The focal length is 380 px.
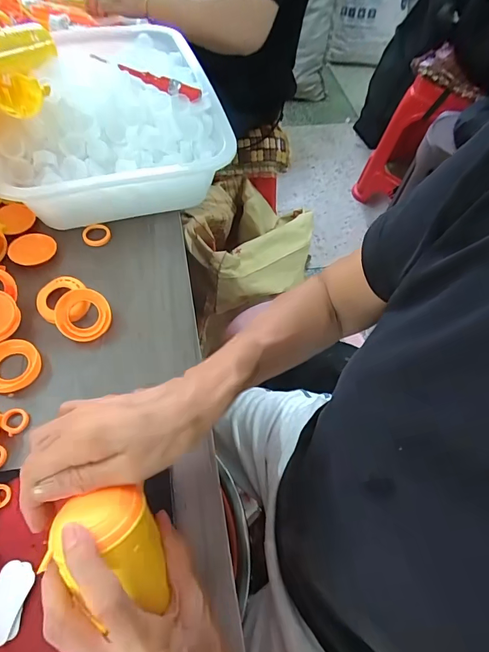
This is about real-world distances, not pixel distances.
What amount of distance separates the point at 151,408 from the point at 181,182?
1.042 feet

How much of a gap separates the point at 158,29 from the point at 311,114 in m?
1.384

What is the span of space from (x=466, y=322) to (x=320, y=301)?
167mm

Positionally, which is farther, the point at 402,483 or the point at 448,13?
the point at 448,13

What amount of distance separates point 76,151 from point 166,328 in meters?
0.257

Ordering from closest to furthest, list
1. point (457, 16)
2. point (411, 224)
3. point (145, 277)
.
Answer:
point (411, 224)
point (145, 277)
point (457, 16)

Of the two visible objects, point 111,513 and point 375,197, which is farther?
point 375,197

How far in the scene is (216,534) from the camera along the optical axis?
1.085 feet

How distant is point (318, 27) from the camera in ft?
5.279

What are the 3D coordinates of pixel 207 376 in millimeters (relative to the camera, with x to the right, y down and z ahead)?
(-28, 37, 275)

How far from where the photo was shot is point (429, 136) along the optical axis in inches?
45.40

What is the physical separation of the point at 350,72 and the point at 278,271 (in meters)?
1.574

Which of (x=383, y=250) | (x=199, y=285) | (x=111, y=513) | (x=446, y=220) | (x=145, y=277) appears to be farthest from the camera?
(x=199, y=285)

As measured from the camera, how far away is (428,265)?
0.812 feet

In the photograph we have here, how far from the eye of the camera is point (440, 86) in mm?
1232

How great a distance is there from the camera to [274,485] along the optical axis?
45.2cm

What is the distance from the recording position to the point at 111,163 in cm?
47.3

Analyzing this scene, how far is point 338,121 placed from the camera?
1.839 meters

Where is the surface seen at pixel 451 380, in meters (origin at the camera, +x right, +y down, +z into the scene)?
(0.107, 0.029, 0.201)

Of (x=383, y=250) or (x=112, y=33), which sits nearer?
(x=383, y=250)

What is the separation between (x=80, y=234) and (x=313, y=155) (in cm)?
146.9

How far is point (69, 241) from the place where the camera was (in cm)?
48.8

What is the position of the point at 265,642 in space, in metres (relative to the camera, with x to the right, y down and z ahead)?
(0.023, 0.350, 0.407)
